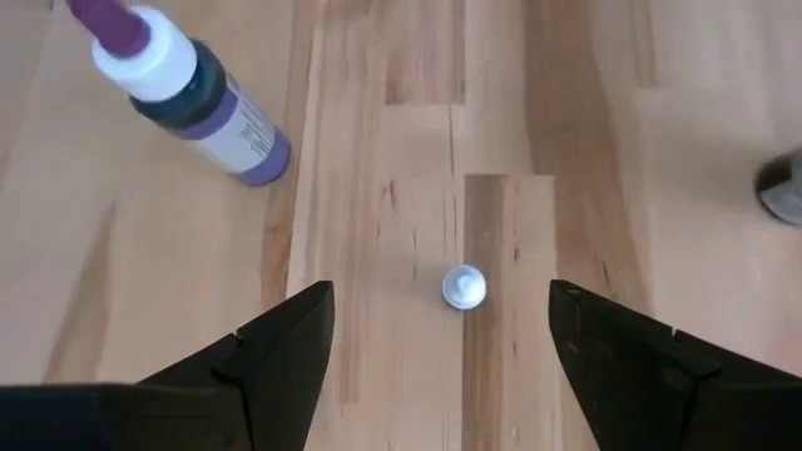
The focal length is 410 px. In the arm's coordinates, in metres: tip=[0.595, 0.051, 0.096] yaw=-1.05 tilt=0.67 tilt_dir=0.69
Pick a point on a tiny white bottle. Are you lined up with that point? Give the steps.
Tiny white bottle: pixel (464, 288)
Spot straight below the gripper: (455, 320)
Gap right in the image ≈ 0.005 m
Gap up in the image ≈ 0.009 m
Image right, in the arm's axes = (cos(yaw), sin(yaw)) = (cos(-1.05), sin(-1.05)) = (0.498, -0.867)
Image up, in the arm's axes = (-sin(yaw), cos(yaw)) = (0.867, 0.498)
Move = gap right · image right + gap up · image up = 0.005 · (0.498, -0.867) + 0.009 · (0.867, 0.498) = (0.010, 0.000) m
Goal = tip + move = (0.595, 0.051) + (0.010, 0.000) = (0.605, 0.051) m
Distance to move = √(0.010² + 0.000²) = 0.010 m
Lined up (within 0.02 m)? 0.010 < 0.02, so yes
